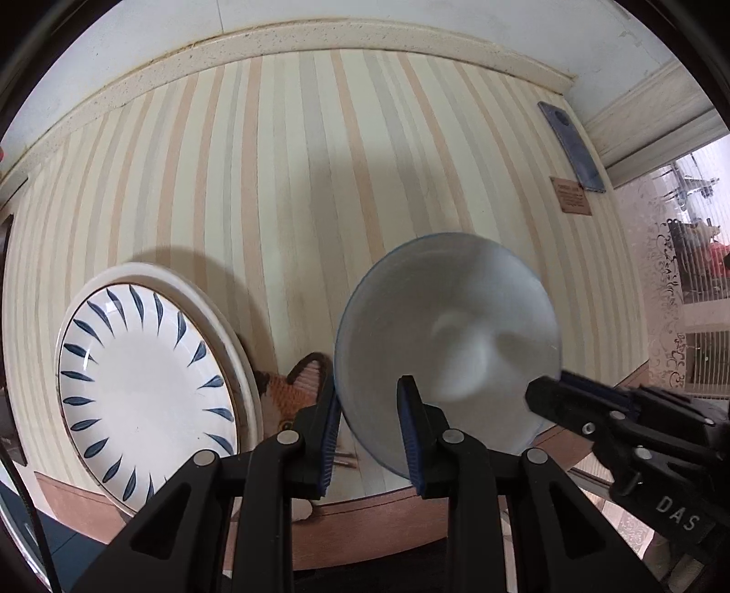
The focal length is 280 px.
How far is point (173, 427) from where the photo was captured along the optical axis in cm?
16.3

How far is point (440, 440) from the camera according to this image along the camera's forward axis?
7.7 cm

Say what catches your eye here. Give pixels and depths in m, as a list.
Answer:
- larger cream plate [217,322]: 0.150 m
- striped beige tabletop [292,174]: 0.207 m
- orange cat-face mat [292,392]: 0.190 m
- brown label [573,196]: 0.261 m
- dark phone [573,146]: 0.273 m
- pale blue-rimmed ceramic bowl [450,347]: 0.164 m

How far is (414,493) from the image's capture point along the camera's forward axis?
198 millimetres

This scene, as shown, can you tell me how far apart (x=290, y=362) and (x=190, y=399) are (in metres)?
0.081

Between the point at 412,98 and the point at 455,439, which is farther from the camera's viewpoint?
the point at 412,98

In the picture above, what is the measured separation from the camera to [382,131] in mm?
225

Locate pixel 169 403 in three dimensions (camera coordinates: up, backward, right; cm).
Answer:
(-7.2, -16.6, -15.3)

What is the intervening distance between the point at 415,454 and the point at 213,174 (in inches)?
9.87

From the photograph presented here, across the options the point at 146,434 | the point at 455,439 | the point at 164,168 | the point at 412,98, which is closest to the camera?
the point at 455,439

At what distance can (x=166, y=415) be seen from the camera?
16.5 cm

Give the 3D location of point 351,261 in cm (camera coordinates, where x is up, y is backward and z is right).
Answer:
(3.7, -20.8, -1.2)

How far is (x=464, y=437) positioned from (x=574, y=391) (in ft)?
0.217

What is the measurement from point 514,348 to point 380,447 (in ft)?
0.318

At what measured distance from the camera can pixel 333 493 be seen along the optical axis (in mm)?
187

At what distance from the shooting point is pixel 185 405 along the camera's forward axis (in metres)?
0.162

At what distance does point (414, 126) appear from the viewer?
0.231 metres

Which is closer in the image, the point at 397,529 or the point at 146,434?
the point at 146,434
